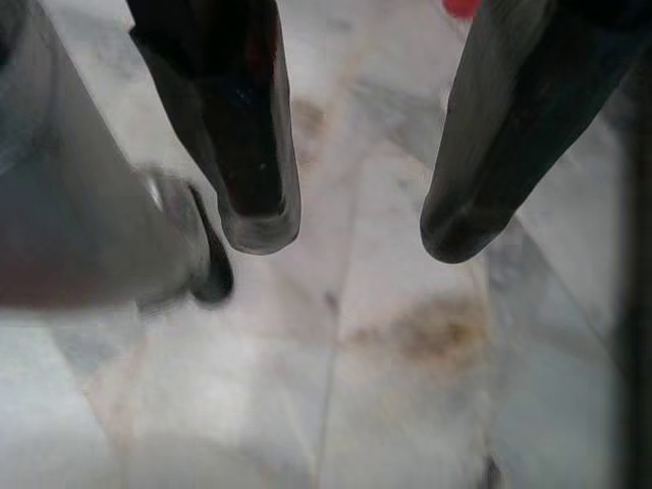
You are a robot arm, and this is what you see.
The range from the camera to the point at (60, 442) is 54.8 centimetres.
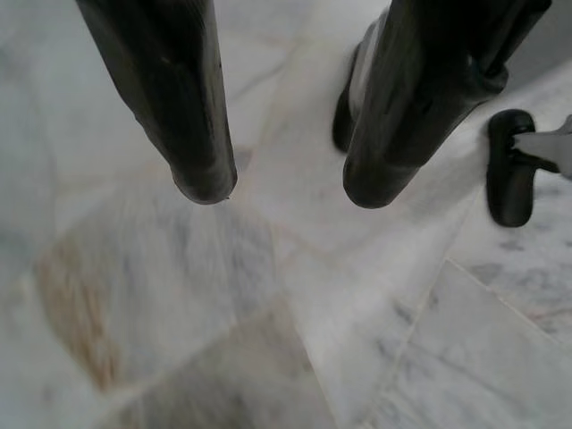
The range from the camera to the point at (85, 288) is 66.3 centimetres.
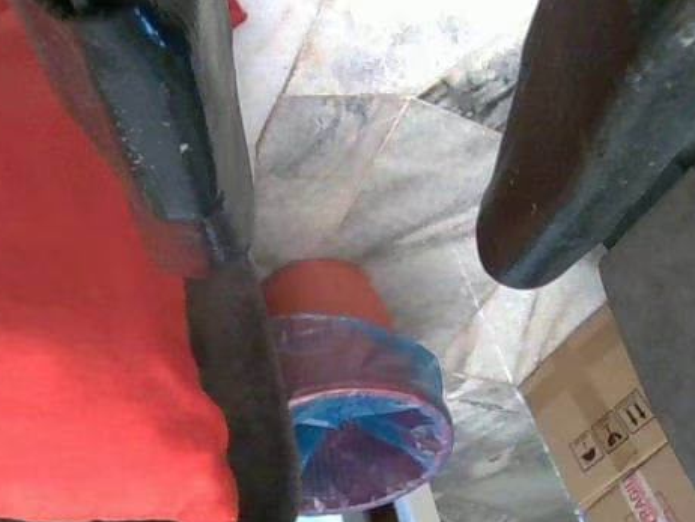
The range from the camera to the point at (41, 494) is 28.0 centimetres.
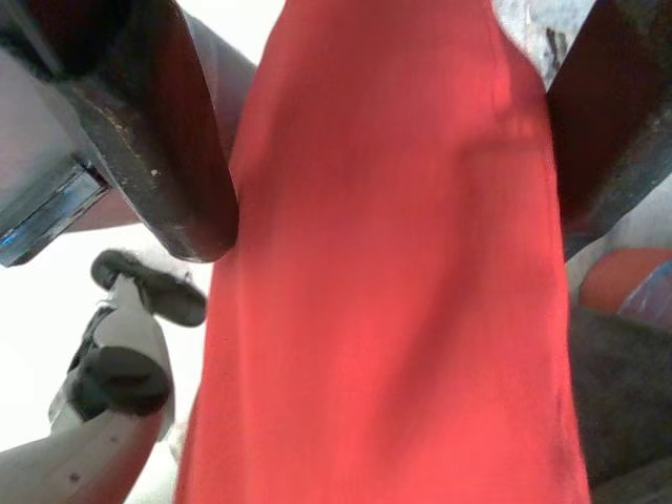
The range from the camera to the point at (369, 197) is 8.7 centimetres.
